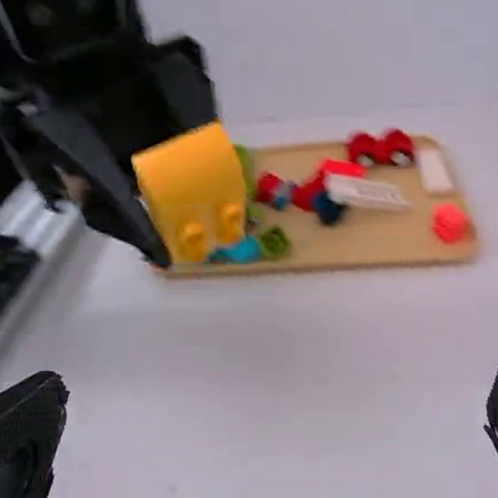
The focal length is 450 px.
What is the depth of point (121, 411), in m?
0.390
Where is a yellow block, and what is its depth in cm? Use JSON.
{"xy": [191, 180], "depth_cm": 14.1}
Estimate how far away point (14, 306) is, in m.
0.464
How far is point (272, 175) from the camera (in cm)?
60.1
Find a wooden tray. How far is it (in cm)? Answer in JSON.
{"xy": [370, 237], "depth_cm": 51.9}
